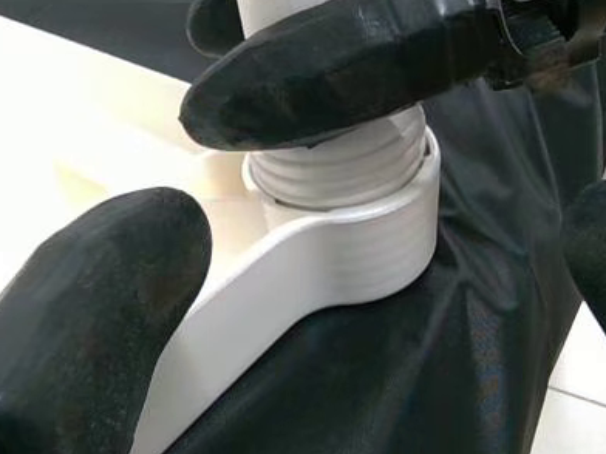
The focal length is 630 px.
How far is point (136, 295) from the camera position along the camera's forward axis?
0.249 feet

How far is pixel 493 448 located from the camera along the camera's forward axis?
0.17 m

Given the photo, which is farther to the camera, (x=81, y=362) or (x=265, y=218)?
(x=265, y=218)

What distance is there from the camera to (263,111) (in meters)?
0.13

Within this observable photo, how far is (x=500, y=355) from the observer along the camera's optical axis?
188 mm

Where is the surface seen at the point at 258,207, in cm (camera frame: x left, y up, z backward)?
(1.4, 0.7, -20.0)

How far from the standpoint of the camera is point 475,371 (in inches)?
7.06

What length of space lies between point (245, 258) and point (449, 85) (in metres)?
0.06

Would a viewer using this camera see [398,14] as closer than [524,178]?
Yes

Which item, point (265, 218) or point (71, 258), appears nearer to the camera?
point (71, 258)

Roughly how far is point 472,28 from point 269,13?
0.05 meters

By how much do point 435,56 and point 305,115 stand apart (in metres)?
0.03

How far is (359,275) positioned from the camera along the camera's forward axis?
0.18 m

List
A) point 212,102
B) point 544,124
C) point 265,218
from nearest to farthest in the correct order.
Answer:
point 212,102
point 265,218
point 544,124

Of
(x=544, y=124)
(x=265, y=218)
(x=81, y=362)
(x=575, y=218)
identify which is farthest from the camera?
(x=544, y=124)

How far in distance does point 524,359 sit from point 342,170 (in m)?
0.09

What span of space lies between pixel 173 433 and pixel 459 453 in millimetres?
72

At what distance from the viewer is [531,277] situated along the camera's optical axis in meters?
0.20

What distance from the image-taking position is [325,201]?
6.57 inches

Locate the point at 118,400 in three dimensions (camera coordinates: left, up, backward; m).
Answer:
(0.020, -0.019, -0.071)

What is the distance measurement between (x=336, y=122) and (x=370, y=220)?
44 millimetres

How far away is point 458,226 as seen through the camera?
0.679ft

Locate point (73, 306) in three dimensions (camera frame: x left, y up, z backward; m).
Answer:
(0.024, -0.008, -0.066)
